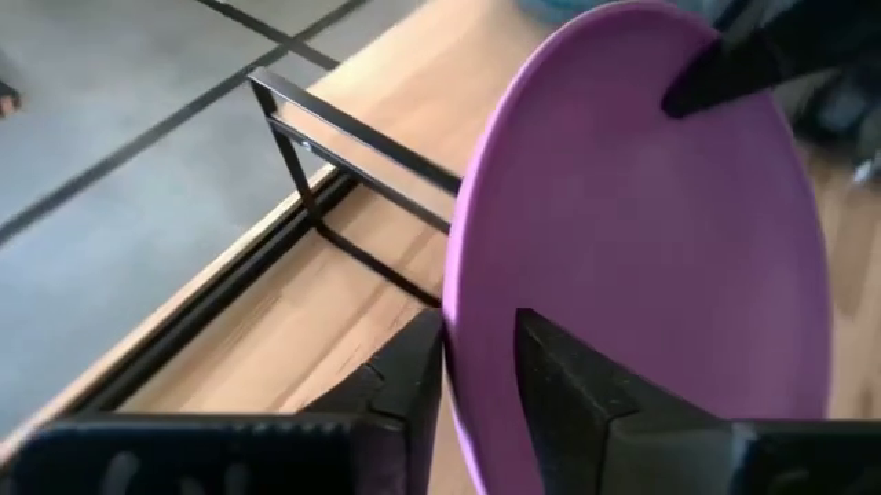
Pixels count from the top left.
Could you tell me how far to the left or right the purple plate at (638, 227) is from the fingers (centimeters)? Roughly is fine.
That's 6 cm right.
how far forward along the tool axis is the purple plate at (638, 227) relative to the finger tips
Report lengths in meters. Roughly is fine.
0.07 m along the approach axis.
